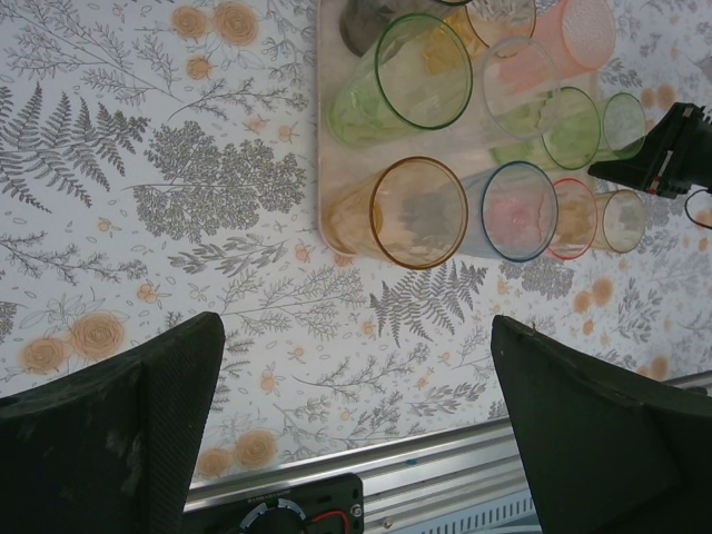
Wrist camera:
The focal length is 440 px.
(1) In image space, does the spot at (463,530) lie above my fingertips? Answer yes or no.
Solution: No.
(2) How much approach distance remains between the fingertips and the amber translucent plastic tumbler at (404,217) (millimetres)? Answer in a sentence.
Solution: Counting only the direction the gripper points, the amber translucent plastic tumbler at (404,217) is ahead of the jaw tips by 193 millimetres.
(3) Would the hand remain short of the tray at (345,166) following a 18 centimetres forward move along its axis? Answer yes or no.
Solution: Yes
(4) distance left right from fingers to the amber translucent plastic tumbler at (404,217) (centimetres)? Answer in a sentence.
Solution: Centering the tool tip on the amber translucent plastic tumbler at (404,217) calls for a sideways translation of 4.1 centimetres right.
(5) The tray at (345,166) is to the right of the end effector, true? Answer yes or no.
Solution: No
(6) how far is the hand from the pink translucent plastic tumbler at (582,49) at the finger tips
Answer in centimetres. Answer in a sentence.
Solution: The gap from the gripper tips to the pink translucent plastic tumbler at (582,49) is around 44.8 centimetres.
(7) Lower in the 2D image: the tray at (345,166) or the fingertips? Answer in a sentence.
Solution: The fingertips are lower in the 2D image.
